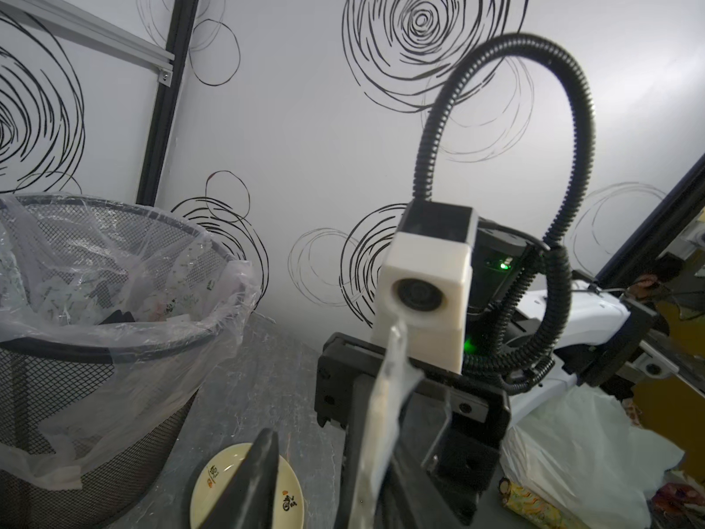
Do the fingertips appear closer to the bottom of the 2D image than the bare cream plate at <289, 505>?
no
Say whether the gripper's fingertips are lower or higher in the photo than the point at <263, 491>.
higher
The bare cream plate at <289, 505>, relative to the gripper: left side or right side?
left
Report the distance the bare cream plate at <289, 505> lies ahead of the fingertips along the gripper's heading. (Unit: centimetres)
16.8
